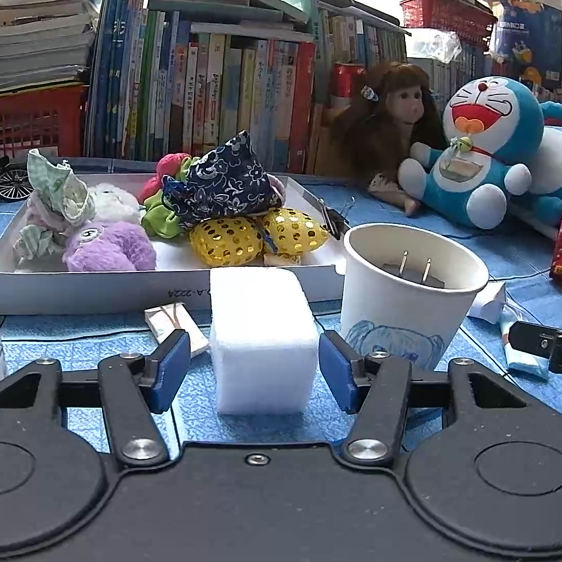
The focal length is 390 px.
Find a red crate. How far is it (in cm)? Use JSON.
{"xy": [424, 11], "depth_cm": 64.0}
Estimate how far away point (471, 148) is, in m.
0.468
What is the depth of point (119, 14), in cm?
45.4
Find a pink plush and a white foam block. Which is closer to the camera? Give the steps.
Pink plush: pixel (169, 164), depth: about 37.1 cm
White foam block: pixel (263, 332), depth: about 16.6 cm
Comparison: 16.6 < 37.1
Answer: white foam block
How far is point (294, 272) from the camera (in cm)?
26.9
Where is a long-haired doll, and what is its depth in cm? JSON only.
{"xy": [392, 111], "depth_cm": 55.2}
